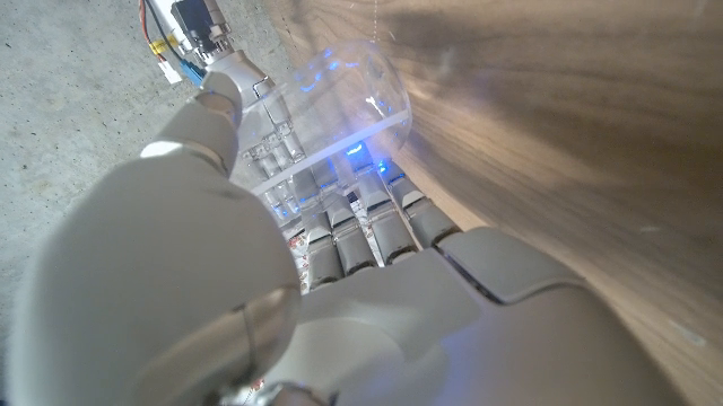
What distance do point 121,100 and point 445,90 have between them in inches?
33.66

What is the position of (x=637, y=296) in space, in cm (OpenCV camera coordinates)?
(9.8, 2.8, 8.8)

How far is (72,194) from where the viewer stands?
0.718 m

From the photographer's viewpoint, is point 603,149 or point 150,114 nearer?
point 603,149

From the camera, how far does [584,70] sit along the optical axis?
0.070 metres

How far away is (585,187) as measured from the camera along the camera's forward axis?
8.6cm

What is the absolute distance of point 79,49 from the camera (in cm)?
57.6

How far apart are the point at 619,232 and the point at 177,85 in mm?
877

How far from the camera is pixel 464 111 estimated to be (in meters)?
0.125

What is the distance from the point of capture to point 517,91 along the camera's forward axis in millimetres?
93

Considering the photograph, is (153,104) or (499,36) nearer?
(499,36)

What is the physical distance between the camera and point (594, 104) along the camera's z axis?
7.2 centimetres

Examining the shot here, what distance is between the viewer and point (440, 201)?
21.0cm

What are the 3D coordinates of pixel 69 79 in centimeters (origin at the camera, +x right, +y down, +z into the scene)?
(-67.3, -28.0, 59.5)

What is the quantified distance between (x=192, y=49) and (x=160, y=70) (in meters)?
0.535

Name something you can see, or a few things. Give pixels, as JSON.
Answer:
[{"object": "clear bottle", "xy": [339, 96]}]

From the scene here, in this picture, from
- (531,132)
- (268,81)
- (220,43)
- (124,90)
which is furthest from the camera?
(124,90)

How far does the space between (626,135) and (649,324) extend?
67 millimetres
